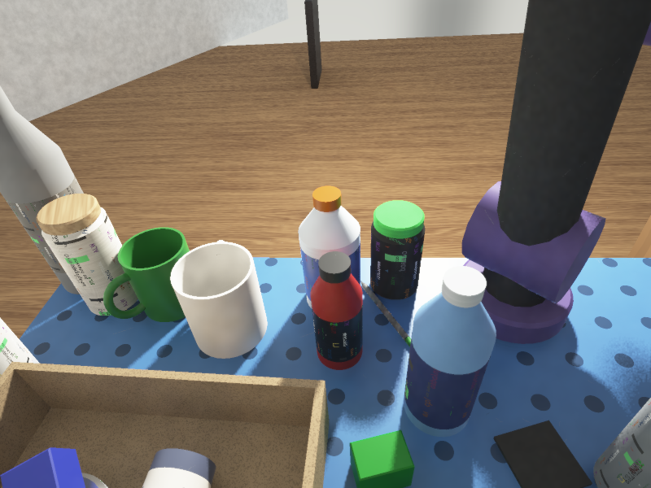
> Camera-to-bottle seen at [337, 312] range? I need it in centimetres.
39.4
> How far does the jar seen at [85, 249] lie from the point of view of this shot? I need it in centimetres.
46.2
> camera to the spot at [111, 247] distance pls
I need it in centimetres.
48.9
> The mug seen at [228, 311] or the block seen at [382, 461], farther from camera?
mug
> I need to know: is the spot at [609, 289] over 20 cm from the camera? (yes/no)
yes
